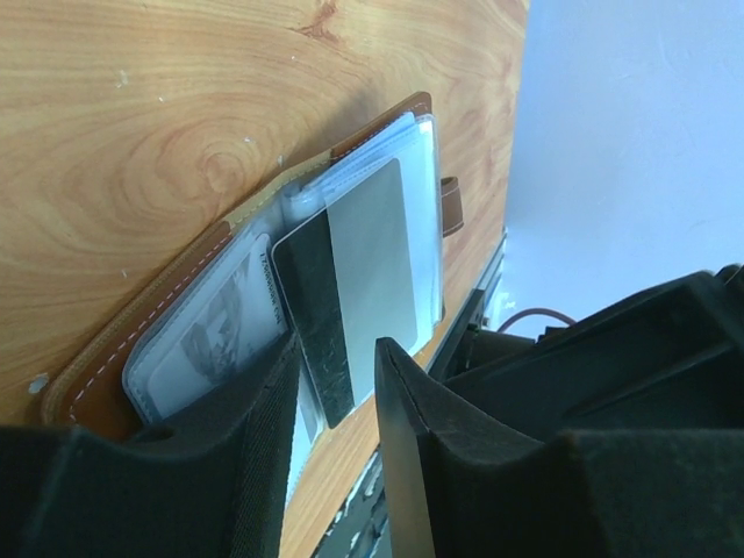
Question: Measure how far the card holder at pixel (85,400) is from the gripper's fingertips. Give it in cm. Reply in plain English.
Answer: It's 7 cm.

